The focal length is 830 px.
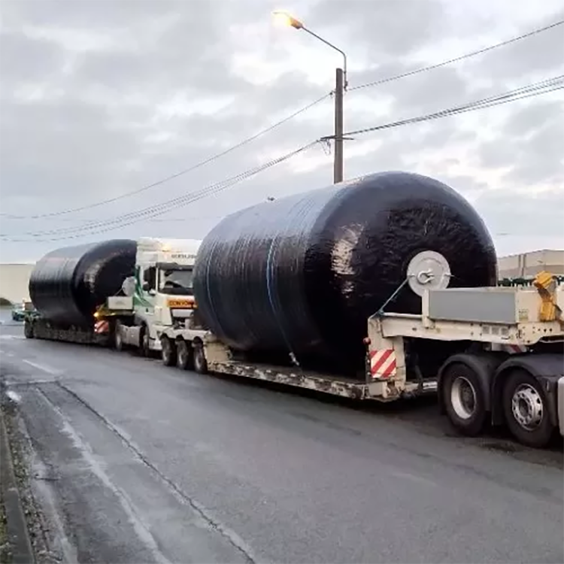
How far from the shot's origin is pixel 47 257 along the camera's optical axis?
36.1m

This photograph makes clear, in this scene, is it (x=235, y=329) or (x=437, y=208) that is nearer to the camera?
(x=437, y=208)

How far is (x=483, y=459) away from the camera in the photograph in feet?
28.7

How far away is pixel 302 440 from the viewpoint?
33.3ft

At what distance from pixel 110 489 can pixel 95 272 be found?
2291cm

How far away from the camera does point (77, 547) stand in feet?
19.8

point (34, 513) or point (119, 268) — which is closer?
point (34, 513)

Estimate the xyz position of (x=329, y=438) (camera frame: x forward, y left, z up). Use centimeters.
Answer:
(1022, -59, -192)

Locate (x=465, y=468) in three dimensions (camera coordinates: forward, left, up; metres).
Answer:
(8.32, -1.83, -1.86)

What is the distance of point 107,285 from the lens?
1184 inches

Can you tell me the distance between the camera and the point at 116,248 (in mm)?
30656

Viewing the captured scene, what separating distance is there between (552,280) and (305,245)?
4.38 m

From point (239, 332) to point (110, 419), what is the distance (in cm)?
476

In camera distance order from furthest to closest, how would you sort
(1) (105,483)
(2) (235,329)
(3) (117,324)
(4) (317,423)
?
(3) (117,324)
(2) (235,329)
(4) (317,423)
(1) (105,483)

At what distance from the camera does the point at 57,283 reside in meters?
32.2

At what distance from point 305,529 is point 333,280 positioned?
6.67 m

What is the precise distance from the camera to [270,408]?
13.0 metres

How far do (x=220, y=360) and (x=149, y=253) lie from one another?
8.38 metres

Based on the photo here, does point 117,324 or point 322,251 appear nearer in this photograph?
point 322,251

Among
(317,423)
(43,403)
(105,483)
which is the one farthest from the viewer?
(43,403)

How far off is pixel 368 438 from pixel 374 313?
9.42 feet

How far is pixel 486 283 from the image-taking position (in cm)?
1380

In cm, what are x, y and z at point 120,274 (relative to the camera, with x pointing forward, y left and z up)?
(3020, 584, 29)
